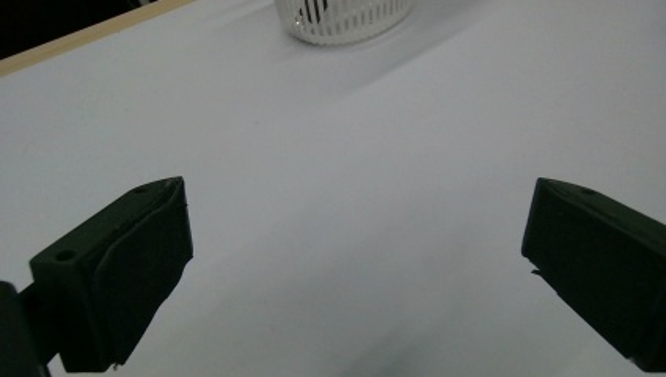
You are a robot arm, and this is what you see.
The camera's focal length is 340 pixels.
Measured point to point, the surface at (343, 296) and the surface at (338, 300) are 0.3 cm apart.
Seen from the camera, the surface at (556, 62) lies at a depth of 24.7 cm.
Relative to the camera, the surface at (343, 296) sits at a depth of 16.0 cm.
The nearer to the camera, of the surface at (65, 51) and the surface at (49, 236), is the surface at (49, 236).
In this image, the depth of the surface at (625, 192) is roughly 17.7 cm.
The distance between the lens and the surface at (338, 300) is 15.9 cm.
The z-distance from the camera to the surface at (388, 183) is 19.6 cm.
